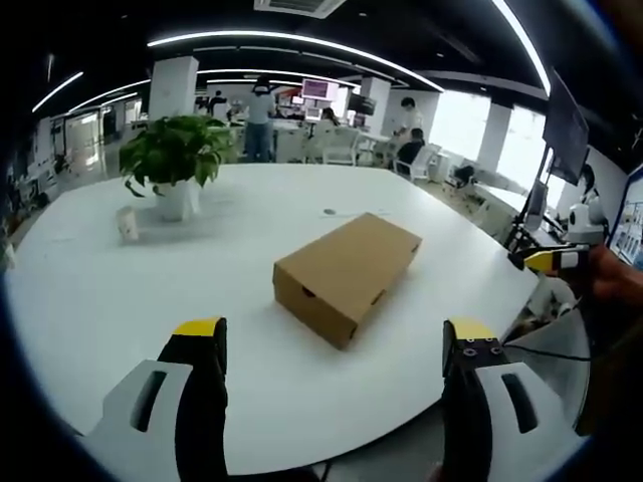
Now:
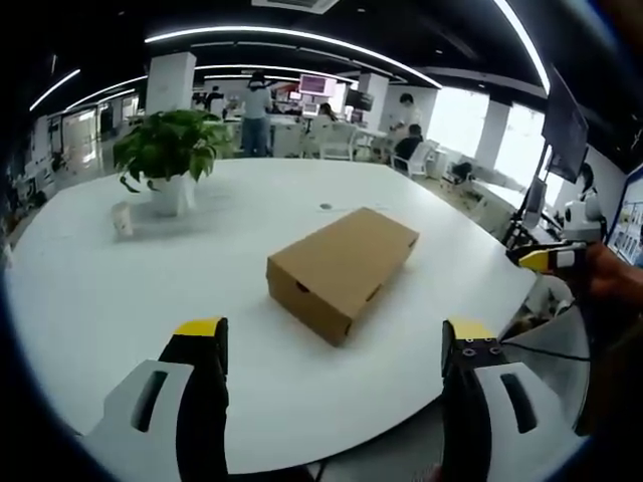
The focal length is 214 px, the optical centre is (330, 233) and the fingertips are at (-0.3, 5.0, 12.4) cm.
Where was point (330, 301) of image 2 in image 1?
[336, 305]
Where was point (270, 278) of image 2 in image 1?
[276, 283]
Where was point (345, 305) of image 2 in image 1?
[350, 310]
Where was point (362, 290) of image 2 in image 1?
[367, 295]
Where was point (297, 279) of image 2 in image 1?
[303, 284]
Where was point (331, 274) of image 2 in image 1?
[336, 279]
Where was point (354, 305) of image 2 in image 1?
[359, 309]
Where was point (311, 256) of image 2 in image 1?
[317, 262]
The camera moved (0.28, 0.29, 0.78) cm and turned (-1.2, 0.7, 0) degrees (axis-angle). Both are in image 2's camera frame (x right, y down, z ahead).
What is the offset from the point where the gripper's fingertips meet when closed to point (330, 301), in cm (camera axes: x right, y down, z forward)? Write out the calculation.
In image 1: (336, 305)
Lens distortion: small
Without the rotation = (336, 305) rotated by (1.2, -0.7, 0) degrees = (333, 300)
Disparity in x = 333 - 330 = 3 px, too small to triangulate
Estimated depth: about 26.7 cm
Right of the camera: about 0.0 cm
Down from the camera: about 8.8 cm
From the fingertips = (right, down, depth) - fingertips = (0.0, 8.8, 26.7) - (-0.3, 5.0, 12.4) = (0.3, 3.8, 14.3) cm
Between the fingers? no
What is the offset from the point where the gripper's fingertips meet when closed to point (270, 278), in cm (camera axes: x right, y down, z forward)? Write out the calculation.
In image 1: (276, 283)
Lens distortion: small
Without the rotation = (276, 283) rotated by (1.2, -0.7, 0) degrees = (273, 278)
Disparity in x = 273 - 270 = 3 px, too small to triangulate
Estimated depth: about 32.9 cm
Right of the camera: about -9.6 cm
Down from the camera: about 7.3 cm
From the fingertips = (right, down, depth) - fingertips = (-9.6, 7.3, 32.9) - (-0.3, 5.0, 12.4) = (-9.3, 2.3, 20.5) cm
Between the fingers? no
